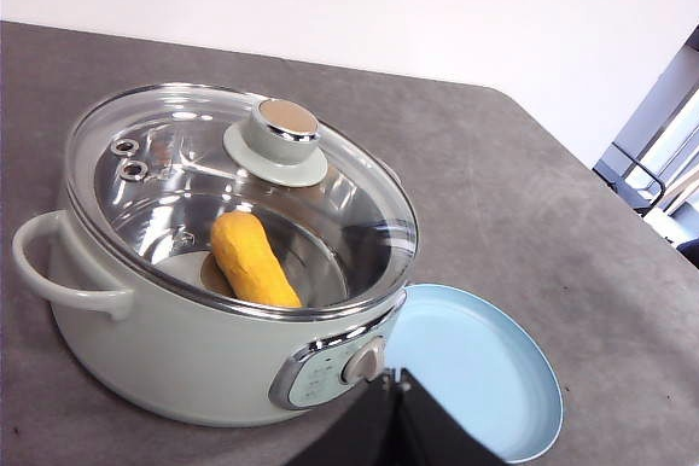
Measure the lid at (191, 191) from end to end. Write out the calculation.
True span ≈ 23.6 cm
Edges: (67, 166), (417, 238)
Span in the image = √((417 − 67)² + (238 − 166)²) = 357 px
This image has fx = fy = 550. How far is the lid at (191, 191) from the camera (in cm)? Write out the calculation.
Distance from the camera = focal length × true span ÷ span in the image = 550 × 23.6 ÷ 357 = 36.4 cm
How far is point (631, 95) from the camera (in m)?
1.57
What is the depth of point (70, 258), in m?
0.31
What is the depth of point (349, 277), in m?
0.47
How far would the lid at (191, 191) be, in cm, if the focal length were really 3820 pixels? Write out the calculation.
Distance from the camera = focal length × true span ÷ span in the image = 3820 × 23.6 ÷ 357 = 252.5 cm
